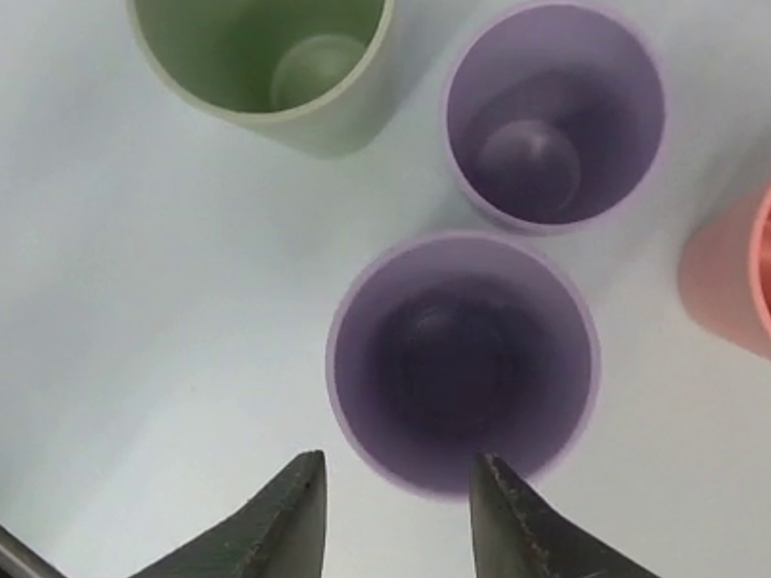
Would you agree or disagree with calling it a mistake to say the pale green cup is left of the gripper from the camera's view? Disagree.
Pushing the lavender plastic tumbler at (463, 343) over toward the pale green cup: left or right, camera view? Left.
Which of the pale green cup or the lavender plastic tumbler leaves more empty space between itself and the bottom of the image? The pale green cup.
